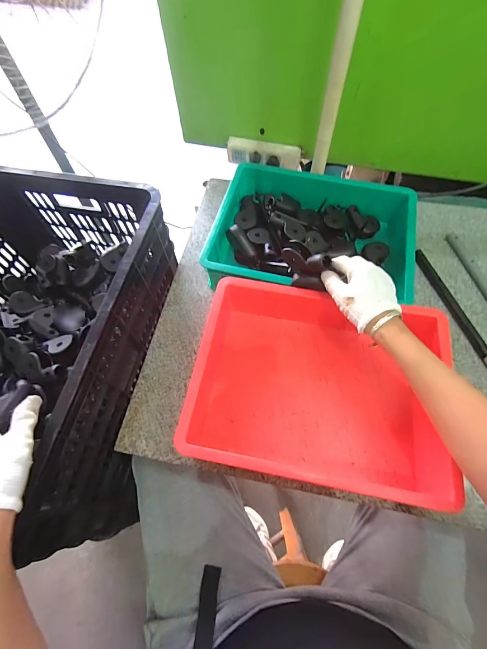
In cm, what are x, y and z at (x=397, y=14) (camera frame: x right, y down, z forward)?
(24.6, -49.6, 51.1)

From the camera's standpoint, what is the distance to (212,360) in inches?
20.53

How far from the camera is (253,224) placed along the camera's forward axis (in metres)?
0.613

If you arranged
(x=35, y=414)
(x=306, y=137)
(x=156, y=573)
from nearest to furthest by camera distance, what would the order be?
(x=35, y=414) → (x=156, y=573) → (x=306, y=137)

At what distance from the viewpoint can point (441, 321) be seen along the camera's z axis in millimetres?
460

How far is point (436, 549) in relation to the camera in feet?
1.585

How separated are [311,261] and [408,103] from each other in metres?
0.433

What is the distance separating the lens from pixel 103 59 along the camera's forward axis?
2.608ft

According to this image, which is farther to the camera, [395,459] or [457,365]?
[457,365]

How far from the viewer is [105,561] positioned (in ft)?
3.409

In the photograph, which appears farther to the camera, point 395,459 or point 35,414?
point 395,459

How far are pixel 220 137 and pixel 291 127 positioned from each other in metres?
0.164

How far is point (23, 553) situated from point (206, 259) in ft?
1.426

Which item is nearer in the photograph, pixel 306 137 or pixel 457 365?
pixel 457 365

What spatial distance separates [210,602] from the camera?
0.435 meters

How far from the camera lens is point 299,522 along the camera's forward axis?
1.066 m

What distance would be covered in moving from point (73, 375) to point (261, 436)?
0.884 feet

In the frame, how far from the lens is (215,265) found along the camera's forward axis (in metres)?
0.524

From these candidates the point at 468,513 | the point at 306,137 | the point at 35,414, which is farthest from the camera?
the point at 306,137

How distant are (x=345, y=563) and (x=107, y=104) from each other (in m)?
1.157

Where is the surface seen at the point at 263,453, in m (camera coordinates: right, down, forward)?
(0.030, 0.187, 0.463)

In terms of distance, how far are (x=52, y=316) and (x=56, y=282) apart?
0.080 m

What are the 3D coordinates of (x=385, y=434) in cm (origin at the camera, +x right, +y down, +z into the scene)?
(20.8, 16.1, 46.9)
